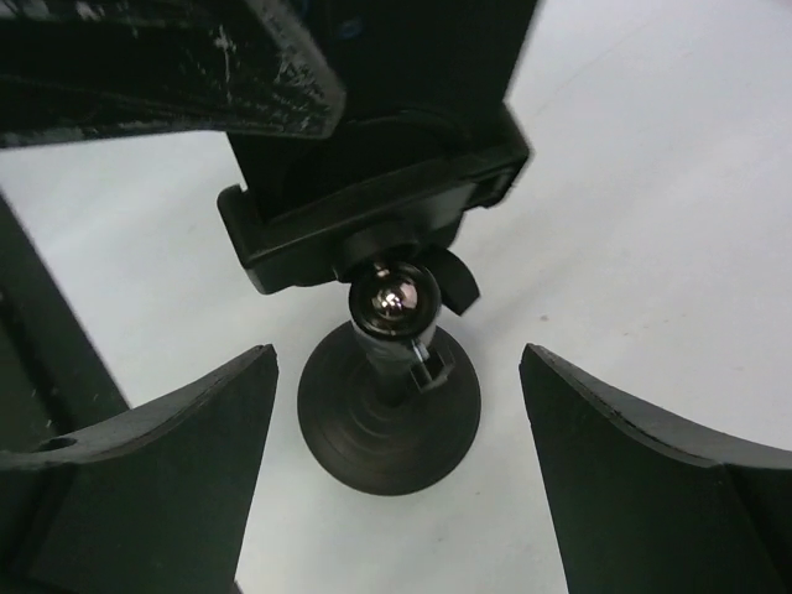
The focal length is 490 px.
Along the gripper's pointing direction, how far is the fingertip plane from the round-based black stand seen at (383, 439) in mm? 37mm
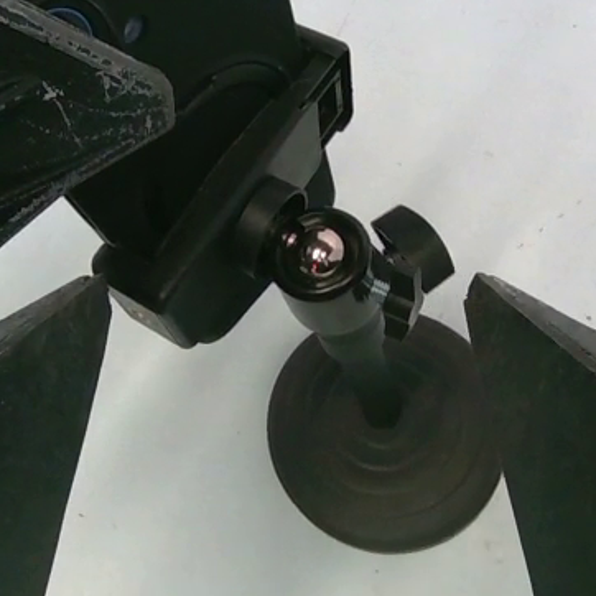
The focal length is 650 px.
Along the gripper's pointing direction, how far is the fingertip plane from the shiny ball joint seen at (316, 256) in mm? 16mm
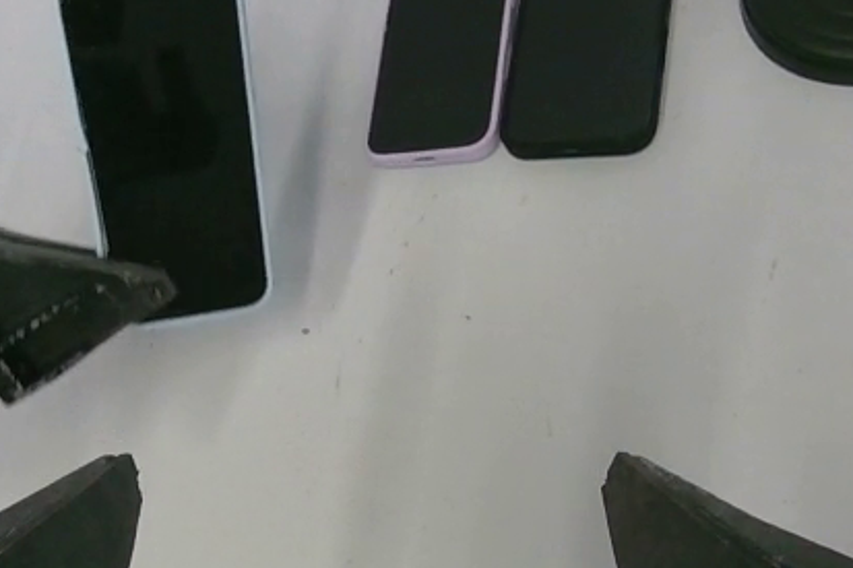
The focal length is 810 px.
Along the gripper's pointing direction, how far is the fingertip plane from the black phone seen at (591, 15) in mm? 313mm
